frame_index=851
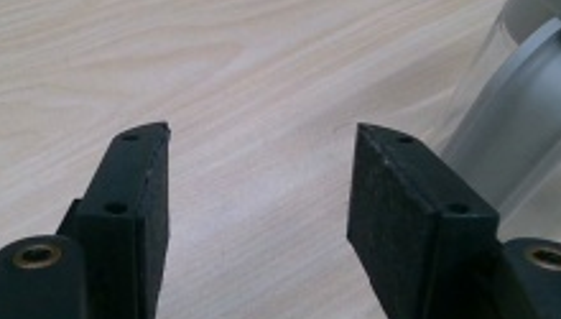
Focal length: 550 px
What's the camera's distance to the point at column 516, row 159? 0.134 m
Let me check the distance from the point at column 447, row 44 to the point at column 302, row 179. 0.110 m
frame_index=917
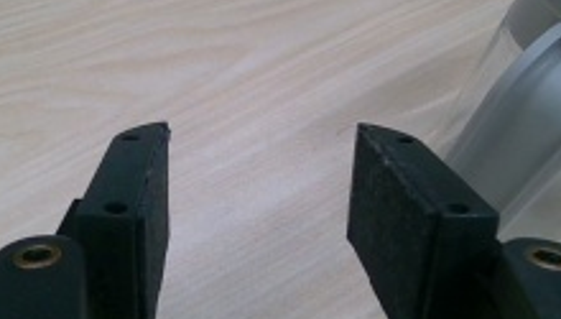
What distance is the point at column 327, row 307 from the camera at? 0.175 m
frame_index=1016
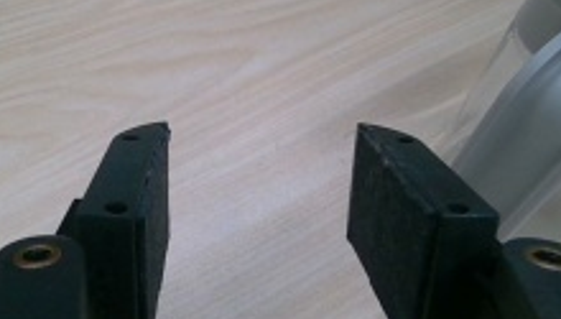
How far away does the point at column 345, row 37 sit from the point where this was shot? 0.262 m
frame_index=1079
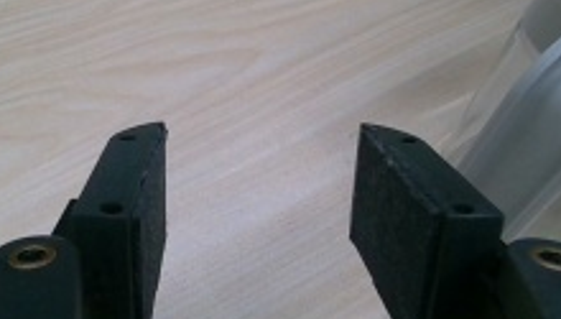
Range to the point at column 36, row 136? 0.198 m
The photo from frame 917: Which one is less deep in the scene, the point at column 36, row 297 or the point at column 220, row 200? the point at column 36, row 297
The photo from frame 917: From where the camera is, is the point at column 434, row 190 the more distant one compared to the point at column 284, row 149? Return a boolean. false
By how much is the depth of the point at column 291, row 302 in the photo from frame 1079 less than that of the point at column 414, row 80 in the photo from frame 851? 0.070 m
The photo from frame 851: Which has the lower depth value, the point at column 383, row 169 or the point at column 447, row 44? the point at column 383, row 169
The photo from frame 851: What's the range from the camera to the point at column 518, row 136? 0.131 m
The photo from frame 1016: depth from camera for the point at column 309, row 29 0.262 m
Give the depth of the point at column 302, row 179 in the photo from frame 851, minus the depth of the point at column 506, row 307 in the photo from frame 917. 0.128 m
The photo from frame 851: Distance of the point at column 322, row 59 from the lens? 0.244 m
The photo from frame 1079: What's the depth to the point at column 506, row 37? 0.279 m
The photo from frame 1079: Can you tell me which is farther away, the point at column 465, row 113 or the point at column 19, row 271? the point at column 465, row 113
